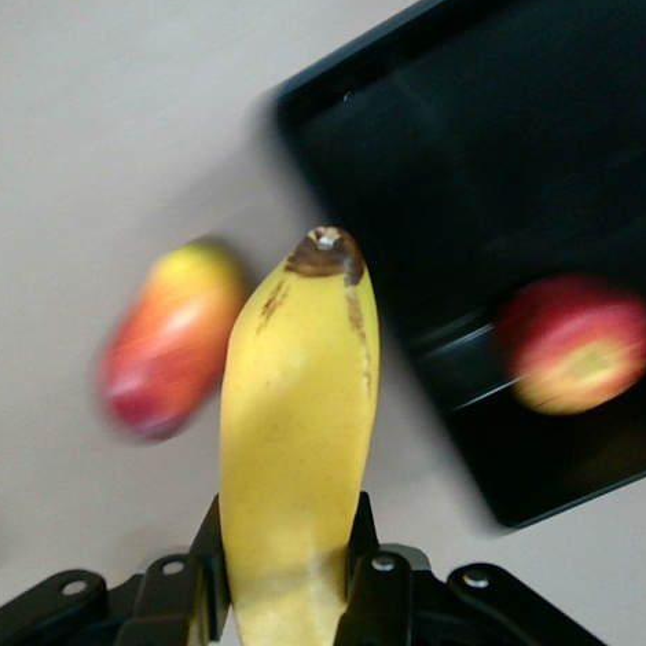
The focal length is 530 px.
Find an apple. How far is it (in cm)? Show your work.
Pixel: (577, 344)
Edges: (553, 276), (604, 403)
Size in the image = sqrt((604 - 553)^2 + (403 - 276)^2) = 137 px
Actual size ≈ 7.4 cm
Distance = focal length * actual size / size in the image = 530 * 7.4 / 137 = 28.6 cm
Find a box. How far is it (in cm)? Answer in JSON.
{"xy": [527, 194], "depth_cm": 29.8}
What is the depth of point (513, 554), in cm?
42.5
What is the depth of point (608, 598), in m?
0.45
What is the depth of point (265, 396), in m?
0.12
